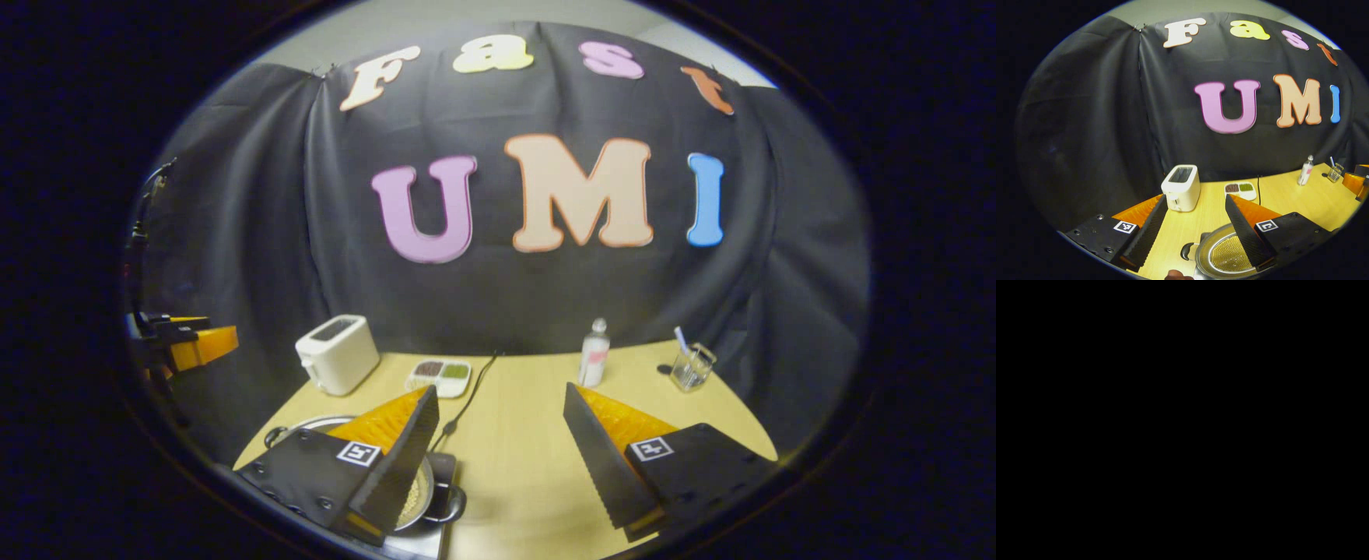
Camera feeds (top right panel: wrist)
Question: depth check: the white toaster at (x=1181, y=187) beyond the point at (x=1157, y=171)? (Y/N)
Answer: N

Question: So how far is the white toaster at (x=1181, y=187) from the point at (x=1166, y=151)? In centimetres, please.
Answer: around 31.7 centimetres

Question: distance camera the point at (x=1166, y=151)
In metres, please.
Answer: around 0.719 metres

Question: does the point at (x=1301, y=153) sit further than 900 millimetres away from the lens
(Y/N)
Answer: N

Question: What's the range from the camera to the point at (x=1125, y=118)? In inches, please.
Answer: around 20.8 inches

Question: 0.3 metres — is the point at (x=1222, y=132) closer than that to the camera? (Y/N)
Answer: N

